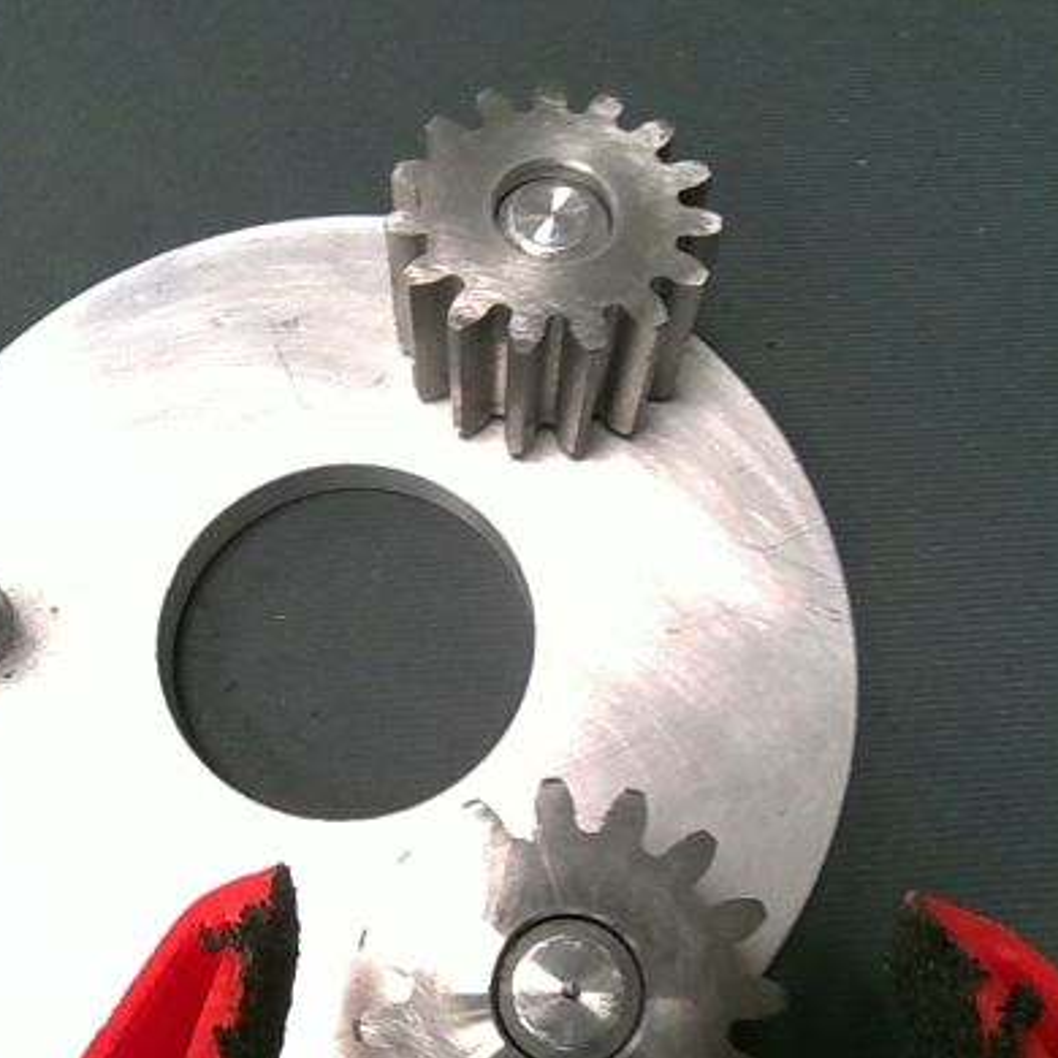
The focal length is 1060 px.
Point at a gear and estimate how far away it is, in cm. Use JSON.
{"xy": [549, 242], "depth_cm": 12.5}
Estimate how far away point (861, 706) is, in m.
0.144
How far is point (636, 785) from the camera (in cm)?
13.4
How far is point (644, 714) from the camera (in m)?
0.136
